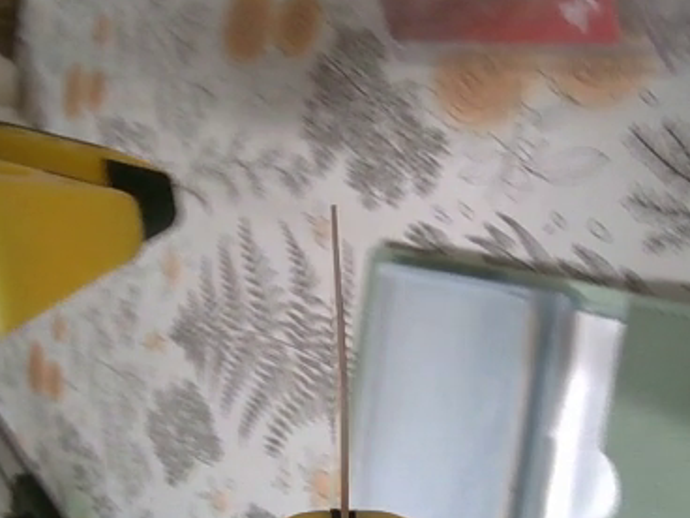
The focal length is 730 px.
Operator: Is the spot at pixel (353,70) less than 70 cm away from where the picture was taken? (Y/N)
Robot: Y
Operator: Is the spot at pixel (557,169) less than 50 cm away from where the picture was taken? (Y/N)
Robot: Y
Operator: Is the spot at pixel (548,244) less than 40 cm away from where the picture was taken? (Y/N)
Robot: Y
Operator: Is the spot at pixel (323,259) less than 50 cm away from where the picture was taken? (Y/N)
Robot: Y
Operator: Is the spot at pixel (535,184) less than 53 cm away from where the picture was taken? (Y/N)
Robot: Y
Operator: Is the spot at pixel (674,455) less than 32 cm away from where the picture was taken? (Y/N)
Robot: Y
